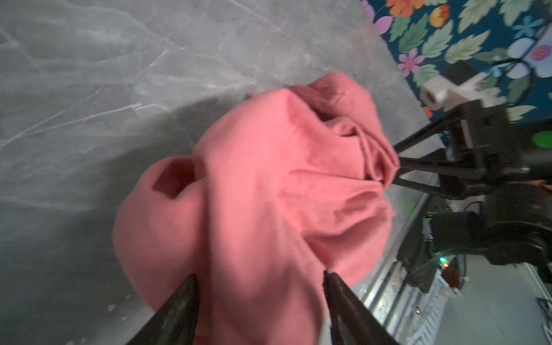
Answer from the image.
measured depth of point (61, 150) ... 0.159 metres
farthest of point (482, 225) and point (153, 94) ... Point (482, 225)
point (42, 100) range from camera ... 0.162 metres
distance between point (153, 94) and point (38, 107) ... 0.087 metres
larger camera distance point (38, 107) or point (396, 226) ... Point (396, 226)
